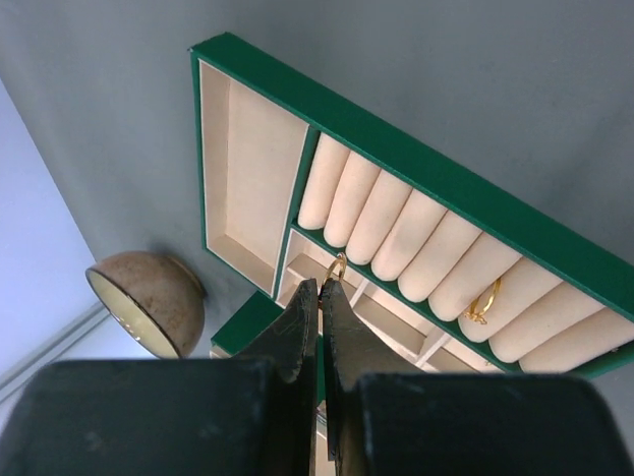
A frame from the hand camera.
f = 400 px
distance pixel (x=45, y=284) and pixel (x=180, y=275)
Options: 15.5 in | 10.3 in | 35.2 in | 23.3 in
15.5 in
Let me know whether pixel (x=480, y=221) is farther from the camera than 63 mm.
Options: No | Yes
Yes
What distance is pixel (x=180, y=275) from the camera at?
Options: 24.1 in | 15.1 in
15.1 in
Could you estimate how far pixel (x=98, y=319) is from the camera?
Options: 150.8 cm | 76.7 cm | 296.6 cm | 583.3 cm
76.7 cm
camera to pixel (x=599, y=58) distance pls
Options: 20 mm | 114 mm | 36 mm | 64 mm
114 mm
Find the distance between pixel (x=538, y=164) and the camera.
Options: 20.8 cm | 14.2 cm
14.2 cm
